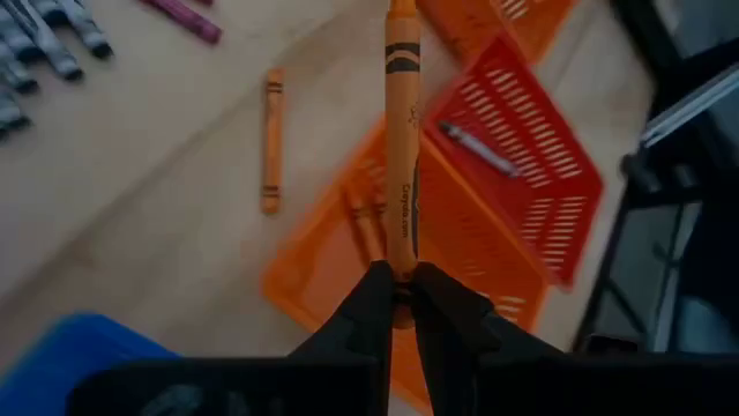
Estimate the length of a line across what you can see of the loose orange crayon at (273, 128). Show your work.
Actual size ~ 8.8 cm
Edge pixels: (271, 214), (275, 68)
Size in pixels = sqrt((275 - 271)**2 + (214 - 68)**2) = 146 px
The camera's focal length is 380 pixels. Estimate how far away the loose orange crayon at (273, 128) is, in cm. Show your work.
Distance = focal length * actual size / size in pixels = 380 * 8.8 / 146 = 22.9 cm
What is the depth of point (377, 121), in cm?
26.1
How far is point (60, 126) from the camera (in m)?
0.17
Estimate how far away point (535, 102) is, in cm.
27.7
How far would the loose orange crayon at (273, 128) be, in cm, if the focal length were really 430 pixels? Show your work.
Distance = focal length * actual size / size in pixels = 430 * 8.8 / 146 = 25.9 cm
